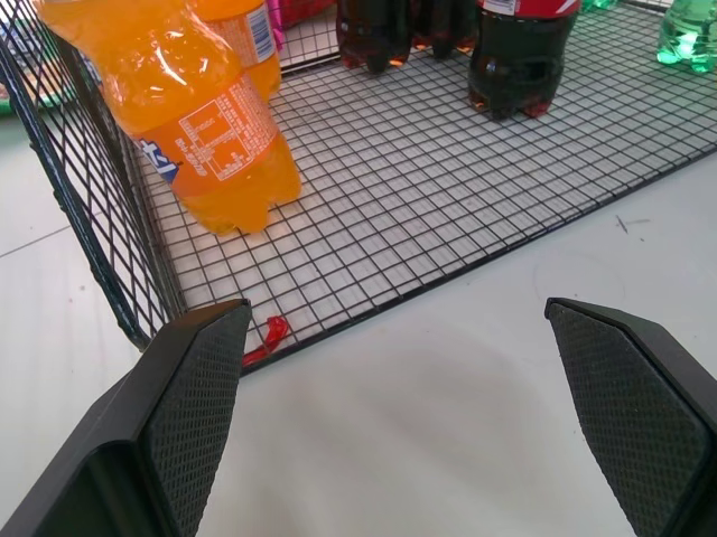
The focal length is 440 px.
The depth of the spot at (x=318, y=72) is 0.367 m.
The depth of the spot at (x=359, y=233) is 0.234 m.
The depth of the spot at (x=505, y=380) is 0.167 m.
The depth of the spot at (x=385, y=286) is 0.206 m.
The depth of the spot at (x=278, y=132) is 0.219 m.
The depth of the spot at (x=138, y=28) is 0.169 m.
